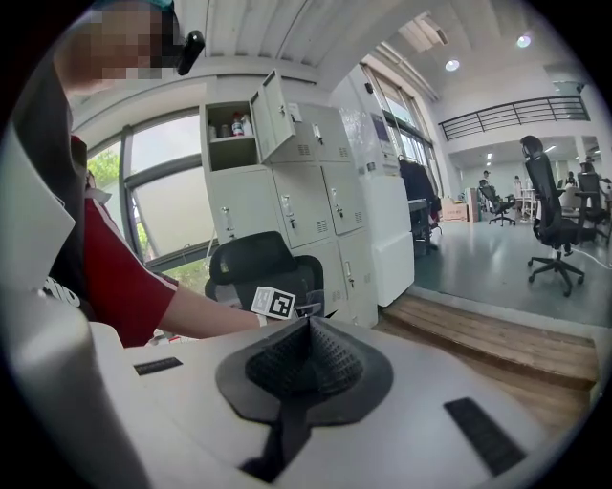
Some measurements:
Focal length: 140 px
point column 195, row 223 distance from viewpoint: 46.0 inches
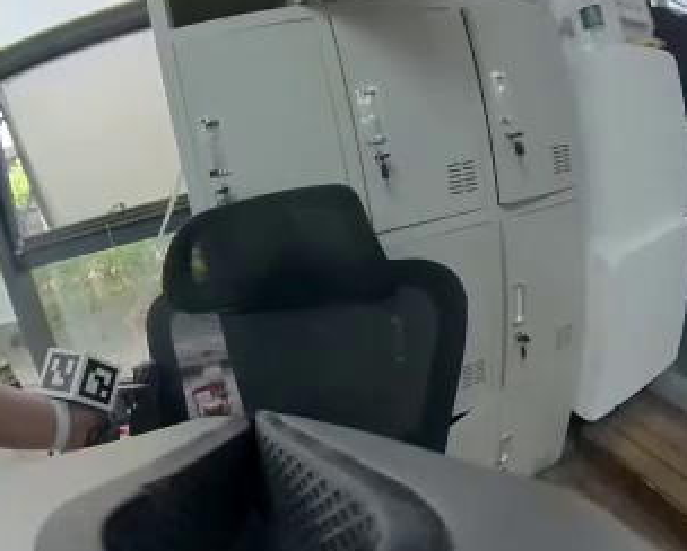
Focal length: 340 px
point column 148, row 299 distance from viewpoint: 51.2 inches
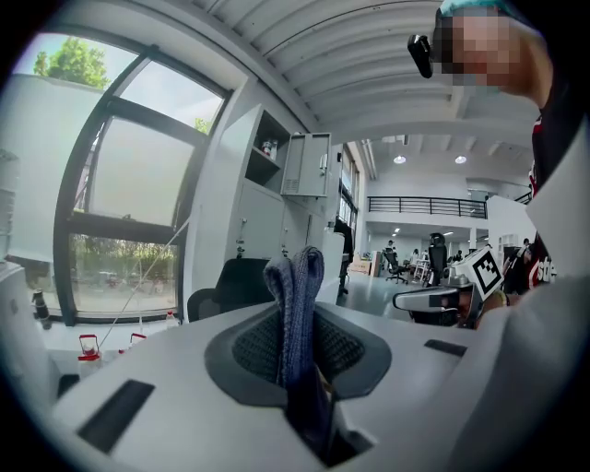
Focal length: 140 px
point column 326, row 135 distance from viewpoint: 29.6 inches
